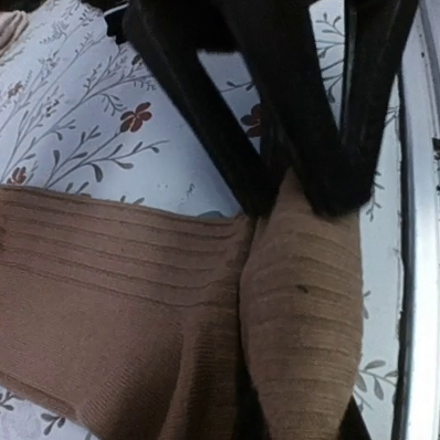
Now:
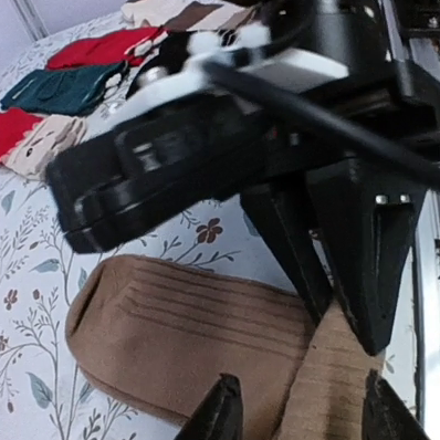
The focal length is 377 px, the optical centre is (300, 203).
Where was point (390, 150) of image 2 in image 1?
moved
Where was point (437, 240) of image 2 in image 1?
[435, 139]
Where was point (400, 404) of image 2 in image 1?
on the gripper
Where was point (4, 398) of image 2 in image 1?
out of view
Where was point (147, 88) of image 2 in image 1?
moved
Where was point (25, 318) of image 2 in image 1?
out of view
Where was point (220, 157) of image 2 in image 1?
moved
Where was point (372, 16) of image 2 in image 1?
out of view
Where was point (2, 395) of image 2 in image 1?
out of view
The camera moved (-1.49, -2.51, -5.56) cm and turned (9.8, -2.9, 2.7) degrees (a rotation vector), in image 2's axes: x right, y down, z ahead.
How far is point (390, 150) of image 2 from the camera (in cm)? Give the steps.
In image 1: it moved, so can't triangulate
Depth by eye: about 8.2 cm
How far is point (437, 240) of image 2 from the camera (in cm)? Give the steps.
In image 1: (435, 139)
Lens distortion: too large to triangulate
Depth by eye: about 20.1 cm
